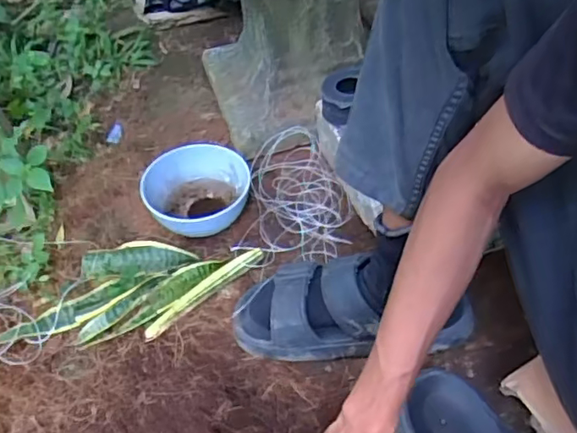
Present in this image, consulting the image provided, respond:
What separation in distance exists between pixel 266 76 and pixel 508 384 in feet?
1.878

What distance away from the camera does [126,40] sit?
1184mm

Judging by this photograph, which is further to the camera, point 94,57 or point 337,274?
point 94,57

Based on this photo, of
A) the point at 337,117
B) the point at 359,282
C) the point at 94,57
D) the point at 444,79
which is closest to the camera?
the point at 444,79

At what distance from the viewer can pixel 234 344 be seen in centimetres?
70.1

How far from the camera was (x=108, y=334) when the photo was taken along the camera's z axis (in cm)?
70.0

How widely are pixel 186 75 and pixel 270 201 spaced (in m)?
0.387

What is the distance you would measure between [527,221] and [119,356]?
19.12 inches

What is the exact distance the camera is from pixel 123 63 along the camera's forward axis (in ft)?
3.695

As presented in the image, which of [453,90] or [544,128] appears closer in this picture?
[544,128]

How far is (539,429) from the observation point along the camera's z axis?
565 millimetres

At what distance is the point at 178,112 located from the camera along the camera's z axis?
1.003 m

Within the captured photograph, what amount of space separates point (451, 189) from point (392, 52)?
0.397 ft

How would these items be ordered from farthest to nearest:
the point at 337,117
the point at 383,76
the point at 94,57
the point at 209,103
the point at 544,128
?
the point at 94,57
the point at 209,103
the point at 337,117
the point at 383,76
the point at 544,128

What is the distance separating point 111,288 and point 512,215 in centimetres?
49.6

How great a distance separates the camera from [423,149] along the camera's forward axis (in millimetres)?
494

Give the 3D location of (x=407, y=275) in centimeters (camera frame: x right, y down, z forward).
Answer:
(9.7, 4.8, 47.0)

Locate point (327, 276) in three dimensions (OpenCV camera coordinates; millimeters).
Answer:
(45, 68, 657)

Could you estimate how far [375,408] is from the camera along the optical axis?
488mm

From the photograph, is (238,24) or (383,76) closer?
(383,76)

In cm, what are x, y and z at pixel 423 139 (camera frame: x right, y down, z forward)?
(11.5, -6.6, 48.7)

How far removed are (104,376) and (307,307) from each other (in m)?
0.252

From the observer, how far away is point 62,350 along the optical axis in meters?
0.704
